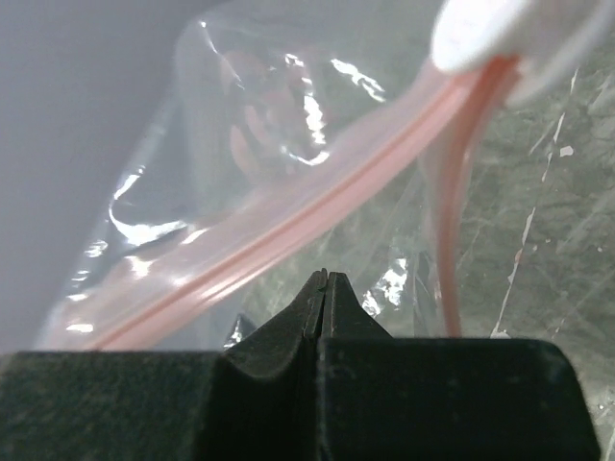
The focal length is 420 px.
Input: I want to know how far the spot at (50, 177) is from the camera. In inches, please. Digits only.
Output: 22.3
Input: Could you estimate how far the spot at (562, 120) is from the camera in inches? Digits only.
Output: 9.3
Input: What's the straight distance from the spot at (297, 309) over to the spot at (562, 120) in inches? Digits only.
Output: 8.7
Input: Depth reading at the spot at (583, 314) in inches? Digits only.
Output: 8.8
